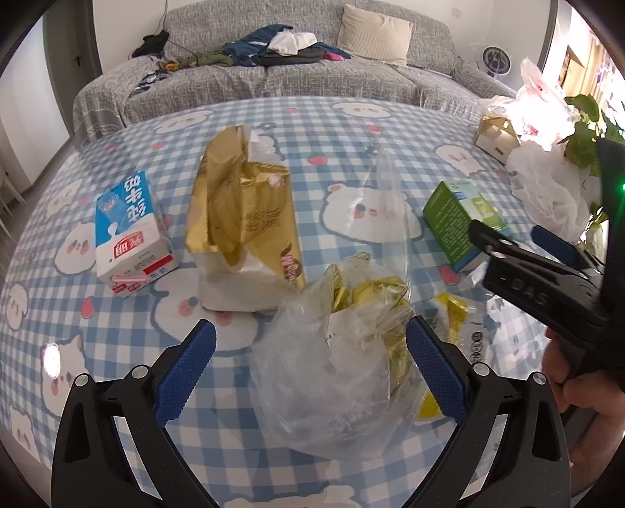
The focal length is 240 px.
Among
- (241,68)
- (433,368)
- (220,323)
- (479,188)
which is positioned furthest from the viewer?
(241,68)

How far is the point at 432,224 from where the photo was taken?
21.9 centimetres

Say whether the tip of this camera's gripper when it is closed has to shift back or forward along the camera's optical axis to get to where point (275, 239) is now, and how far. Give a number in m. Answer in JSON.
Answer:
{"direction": "forward", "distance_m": 0.056}

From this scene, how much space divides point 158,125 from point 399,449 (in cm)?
55.9

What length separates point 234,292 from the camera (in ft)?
0.45

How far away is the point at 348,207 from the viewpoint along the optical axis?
23.1 cm

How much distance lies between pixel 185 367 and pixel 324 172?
0.783 ft

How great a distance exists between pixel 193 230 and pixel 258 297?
5.8 centimetres

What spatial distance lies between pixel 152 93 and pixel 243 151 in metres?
0.92

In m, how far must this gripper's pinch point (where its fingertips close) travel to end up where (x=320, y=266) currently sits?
0.07

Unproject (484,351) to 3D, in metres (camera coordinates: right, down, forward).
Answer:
(0.143, 0.078, 0.148)

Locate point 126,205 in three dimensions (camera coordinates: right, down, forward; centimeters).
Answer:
(-16.5, -4.6, 16.5)

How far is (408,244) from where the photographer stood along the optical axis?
21.0 cm

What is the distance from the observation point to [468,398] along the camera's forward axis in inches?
2.15

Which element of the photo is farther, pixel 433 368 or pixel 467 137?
pixel 467 137

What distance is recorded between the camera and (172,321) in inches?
6.19

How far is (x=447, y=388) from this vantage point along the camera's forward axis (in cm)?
6.5

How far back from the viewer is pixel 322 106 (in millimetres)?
371

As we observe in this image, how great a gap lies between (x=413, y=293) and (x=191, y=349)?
166mm

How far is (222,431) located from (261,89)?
971 millimetres

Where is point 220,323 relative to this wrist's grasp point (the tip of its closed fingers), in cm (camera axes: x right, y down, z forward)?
(-6.5, 1.4, 3.0)

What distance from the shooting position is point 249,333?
0.16 metres

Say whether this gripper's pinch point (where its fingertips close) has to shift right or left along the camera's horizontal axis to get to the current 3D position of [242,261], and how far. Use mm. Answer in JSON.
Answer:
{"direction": "left", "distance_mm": 35}

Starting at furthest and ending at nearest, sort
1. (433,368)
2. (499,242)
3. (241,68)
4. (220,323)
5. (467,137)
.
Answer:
(241,68), (467,137), (220,323), (499,242), (433,368)

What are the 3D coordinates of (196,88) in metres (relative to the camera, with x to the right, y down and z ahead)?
(-0.433, -0.642, 0.673)

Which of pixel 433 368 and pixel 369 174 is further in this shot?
pixel 369 174

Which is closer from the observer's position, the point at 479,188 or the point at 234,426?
the point at 234,426
